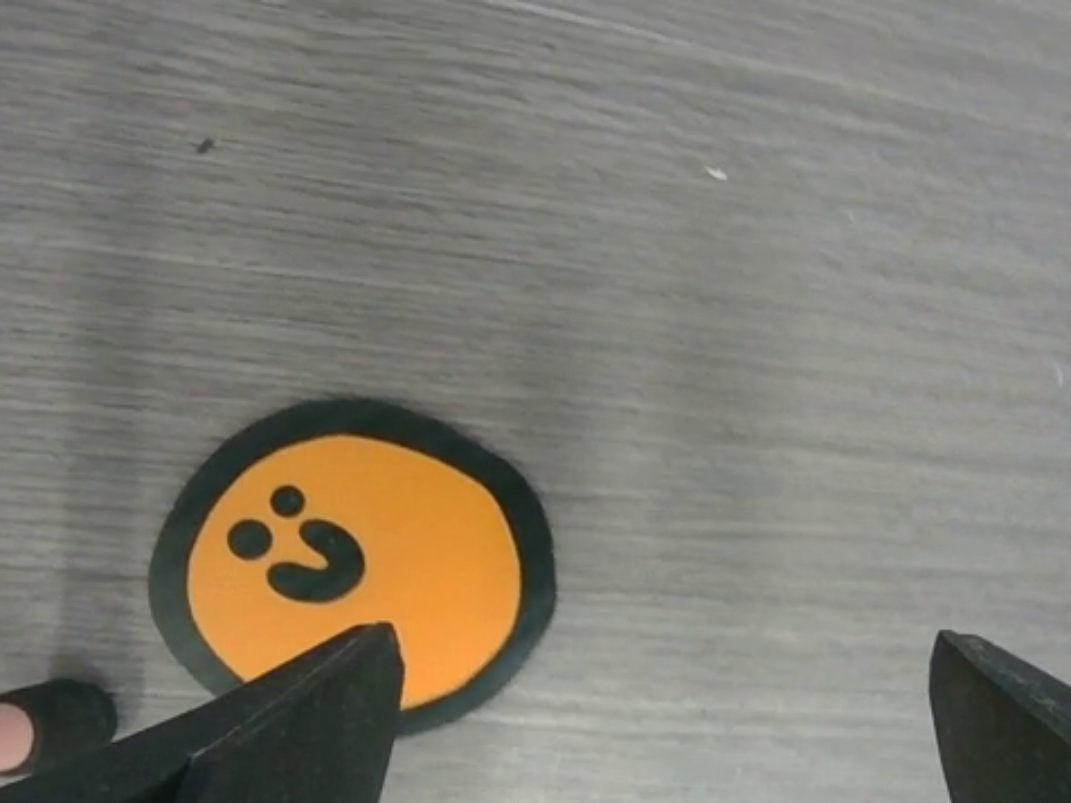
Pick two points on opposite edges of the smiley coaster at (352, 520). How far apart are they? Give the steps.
Physical span: about 9.1 cm
Edges: (166, 520), (555, 598)
Span in the image = sqrt((555 - 166)^2 + (598 - 520)^2) = 397 px
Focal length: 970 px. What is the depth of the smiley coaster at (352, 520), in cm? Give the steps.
Depth = focal length * physical span / span in the image = 970 * 9.1 / 397 = 22.2 cm
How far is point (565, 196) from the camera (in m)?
0.235
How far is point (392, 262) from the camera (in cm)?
22.8
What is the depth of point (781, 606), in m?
0.257
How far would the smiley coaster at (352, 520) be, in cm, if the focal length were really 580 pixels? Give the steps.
Depth = focal length * physical span / span in the image = 580 * 9.1 / 397 = 13.3 cm
